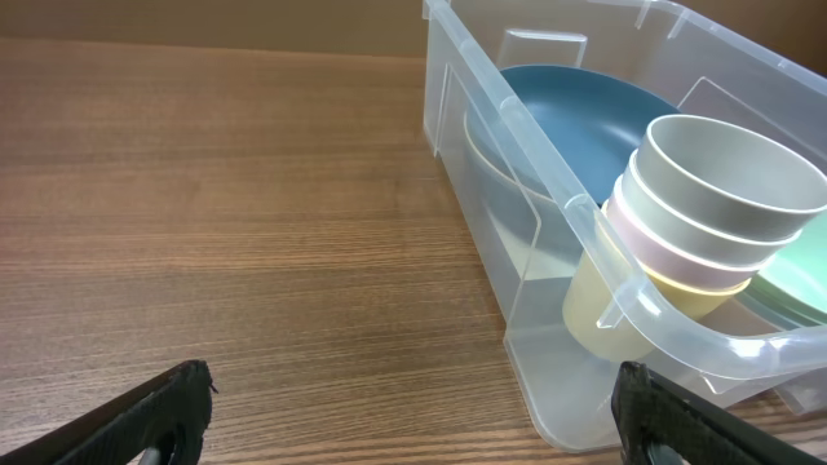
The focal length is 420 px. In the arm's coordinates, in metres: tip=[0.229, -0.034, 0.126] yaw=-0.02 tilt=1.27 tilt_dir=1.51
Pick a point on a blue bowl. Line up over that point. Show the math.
Blue bowl: pixel (592, 110)
Going straight down, the gripper lands: below the picture
Offset right in the picture ≈ 0.184 m
Offset up in the picture ≈ 0.328 m
Picture right, in the arm's axes = (cos(yaw), sin(yaw)) = (cos(-0.02), sin(-0.02)) = (1.000, -0.020)
Picture up, in the arm's axes = (-sin(yaw), cos(yaw)) = (0.020, 1.000)
Move = offset right × picture right + offset up × picture up = 0.184 × (1.000, -0.020) + 0.328 × (0.020, 1.000) = (0.191, 0.324) m
Target = tip + move = (0.229, -0.034) + (0.191, 0.324) = (0.420, 0.290) m
Distance to move = √(0.191² + 0.324²) = 0.376 m
Lined up already (within 0.02 m)? 0.376 ≥ 0.02, so no
